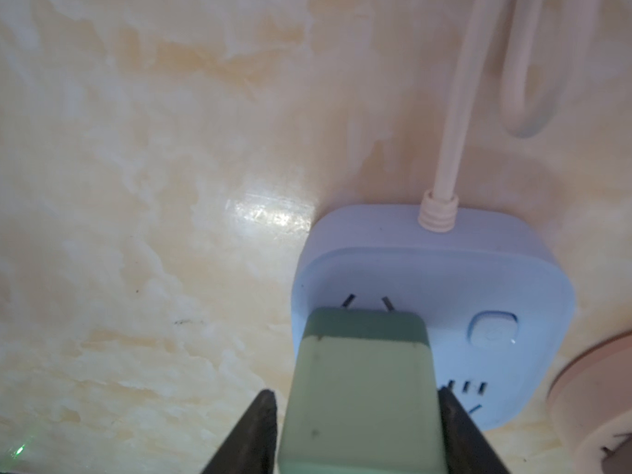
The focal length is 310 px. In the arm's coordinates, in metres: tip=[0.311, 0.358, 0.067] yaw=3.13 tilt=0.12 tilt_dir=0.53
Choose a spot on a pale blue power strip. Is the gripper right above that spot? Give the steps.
Pale blue power strip: pixel (438, 280)
Going straight down, the gripper lands at: (348, 408)
Offset right in the picture ≈ 0.027 m
Offset up in the picture ≈ 0.028 m
Picture right, in the arm's axes = (cos(yaw), sin(yaw)) = (cos(3.13), sin(3.13)) = (-1.000, 0.012)
Picture up, in the arm's axes = (-sin(yaw), cos(yaw)) = (-0.012, -1.000)
Move = offset right × picture right + offset up × picture up = 0.027 × (-1.000, 0.012) + 0.028 × (-0.012, -1.000) = (-0.027, -0.028) m
New position = tip + move = (0.311, 0.358) + (-0.027, -0.028) = (0.284, 0.330) m
Length of the move = √((-0.027)² + (-0.028)²) = 0.039 m
Lined up (within 0.02 m)? 0.039 ≥ 0.02, so no
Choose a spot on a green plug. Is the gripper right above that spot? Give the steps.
Green plug: pixel (362, 394)
Going straight down, the gripper lands at: (348, 408)
Offset right in the picture ≈ 0.005 m
Offset up in the picture ≈ 0.015 m
Picture right, in the arm's axes = (cos(yaw), sin(yaw)) = (cos(3.13), sin(3.13)) = (-1.000, 0.012)
Picture up, in the arm's axes = (-sin(yaw), cos(yaw)) = (-0.012, -1.000)
Move = offset right × picture right + offset up × picture up = 0.005 × (-1.000, 0.012) + 0.015 × (-0.012, -1.000) = (-0.005, -0.015) m
New position = tip + move = (0.311, 0.358) + (-0.005, -0.015) = (0.306, 0.343) m
Length of the move = √((-0.005)² + (-0.015)²) = 0.016 m
Lined up (within 0.02 m)? 0.016 < 0.02, so yes
